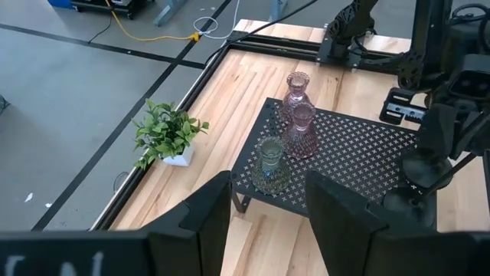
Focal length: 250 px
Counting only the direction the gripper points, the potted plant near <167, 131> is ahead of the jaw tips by 15.5 inches.
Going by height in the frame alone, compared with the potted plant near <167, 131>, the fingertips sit lower.
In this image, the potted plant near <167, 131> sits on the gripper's left.
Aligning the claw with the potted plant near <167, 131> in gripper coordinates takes 7.0 inches to the left and 4.0 inches down.
